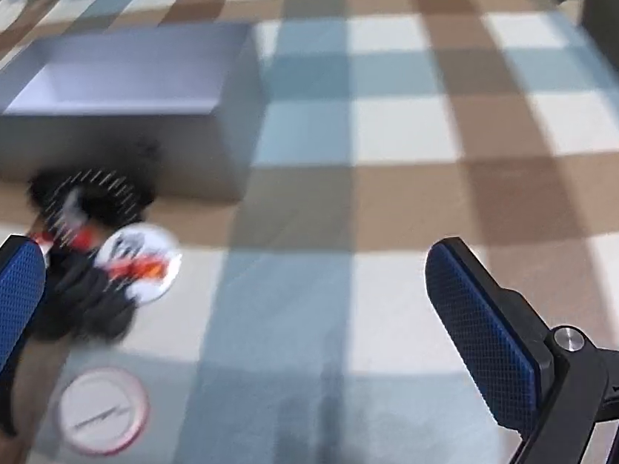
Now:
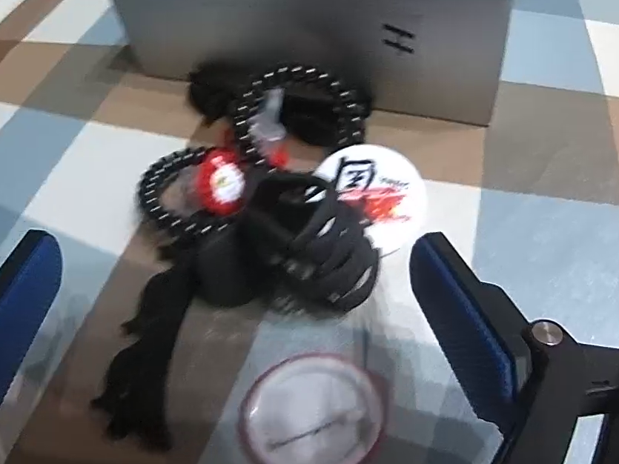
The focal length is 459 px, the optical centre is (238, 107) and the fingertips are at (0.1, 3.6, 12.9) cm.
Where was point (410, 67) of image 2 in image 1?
[167, 168]
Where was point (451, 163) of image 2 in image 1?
[206, 233]
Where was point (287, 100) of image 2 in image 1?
[82, 198]
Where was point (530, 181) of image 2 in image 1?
[267, 242]
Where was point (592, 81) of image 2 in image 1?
[342, 154]
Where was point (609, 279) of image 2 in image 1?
[325, 314]
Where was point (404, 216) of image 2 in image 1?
[160, 275]
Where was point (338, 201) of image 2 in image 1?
[103, 269]
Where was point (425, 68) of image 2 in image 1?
[179, 167]
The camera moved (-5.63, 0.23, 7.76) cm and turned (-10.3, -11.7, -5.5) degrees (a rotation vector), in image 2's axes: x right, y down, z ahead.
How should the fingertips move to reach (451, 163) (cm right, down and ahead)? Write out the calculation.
Same point in image 1: (206, 233)
Lens distortion: too large to triangulate
Estimated depth: about 16.5 cm
Right of the camera: about 8.4 cm
Down from the camera: about 2.2 cm
Offset = (right, down, depth) - fingertips = (8.4, 2.2, 16.5) - (0.1, 3.6, 12.9) = (8.3, -1.4, 3.6) cm
Would the fingertips close on that exact spot? no
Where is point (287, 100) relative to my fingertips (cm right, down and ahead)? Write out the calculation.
Same point in image 1: (82, 198)
Lens distortion: too large to triangulate
Estimated depth: about 18.3 cm
Right of the camera = (x - centre x) * depth / focal length = (287 - 238) * 18.3 / 459 = 2.0 cm
Down from the camera = (y - centre y) * depth / focal length = (100 - 107) * 18.3 / 459 = -0.3 cm
Offset = (right, down, depth) - fingertips = (2.0, -0.3, 18.3) - (0.1, 3.6, 12.9) = (1.9, -3.9, 5.4) cm
Would the fingertips close on that exact spot? no
